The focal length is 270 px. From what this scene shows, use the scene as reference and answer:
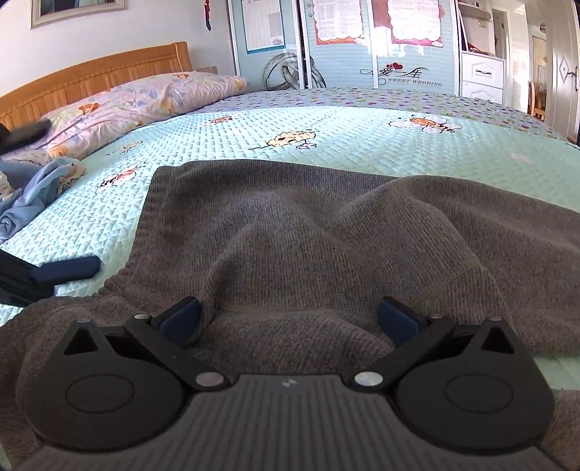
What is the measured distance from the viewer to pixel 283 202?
19.0 centimetres

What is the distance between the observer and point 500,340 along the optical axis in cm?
6.1

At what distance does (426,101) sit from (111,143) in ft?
4.166

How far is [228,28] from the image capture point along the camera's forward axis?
202.9cm

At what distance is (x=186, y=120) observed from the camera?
0.889m

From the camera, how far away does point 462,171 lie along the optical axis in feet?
1.012

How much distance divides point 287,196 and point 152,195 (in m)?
0.108

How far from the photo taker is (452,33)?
1.357m

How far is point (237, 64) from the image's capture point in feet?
7.513

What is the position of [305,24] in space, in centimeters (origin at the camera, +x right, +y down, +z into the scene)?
(10.7, -189.9, 184.8)

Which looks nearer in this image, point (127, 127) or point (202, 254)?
point (202, 254)

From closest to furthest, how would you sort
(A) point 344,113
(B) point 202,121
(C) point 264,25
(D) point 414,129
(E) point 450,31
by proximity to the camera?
1. (D) point 414,129
2. (A) point 344,113
3. (B) point 202,121
4. (E) point 450,31
5. (C) point 264,25

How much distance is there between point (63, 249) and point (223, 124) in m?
0.568

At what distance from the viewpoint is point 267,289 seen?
5.59 inches

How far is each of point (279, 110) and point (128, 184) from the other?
0.533m

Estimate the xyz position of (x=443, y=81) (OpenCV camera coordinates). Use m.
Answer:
(1.197, -1.250, 1.640)

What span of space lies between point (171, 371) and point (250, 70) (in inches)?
111.75

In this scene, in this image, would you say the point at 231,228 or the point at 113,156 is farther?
the point at 113,156

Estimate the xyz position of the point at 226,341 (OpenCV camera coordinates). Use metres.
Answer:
(-0.030, 0.046, 0.113)

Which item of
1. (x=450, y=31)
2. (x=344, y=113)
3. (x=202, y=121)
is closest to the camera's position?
(x=344, y=113)

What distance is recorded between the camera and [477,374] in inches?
1.96

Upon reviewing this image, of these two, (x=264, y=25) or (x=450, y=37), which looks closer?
(x=450, y=37)

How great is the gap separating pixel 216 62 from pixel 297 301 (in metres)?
2.668
